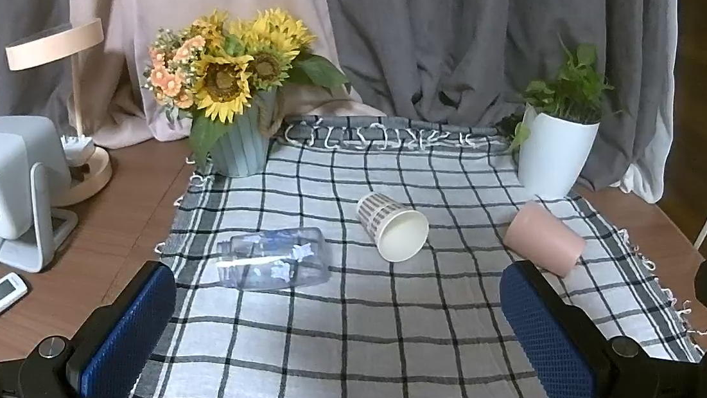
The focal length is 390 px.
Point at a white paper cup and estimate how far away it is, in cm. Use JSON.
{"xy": [397, 230], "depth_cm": 48.6}
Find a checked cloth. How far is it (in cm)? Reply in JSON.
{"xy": [386, 380], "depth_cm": 33.8}
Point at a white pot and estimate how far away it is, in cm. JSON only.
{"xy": [554, 154], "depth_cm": 58.2}
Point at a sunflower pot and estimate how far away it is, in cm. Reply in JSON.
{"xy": [240, 152], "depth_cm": 63.7}
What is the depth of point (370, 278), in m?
0.466
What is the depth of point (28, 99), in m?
0.705
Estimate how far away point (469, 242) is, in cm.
52.9
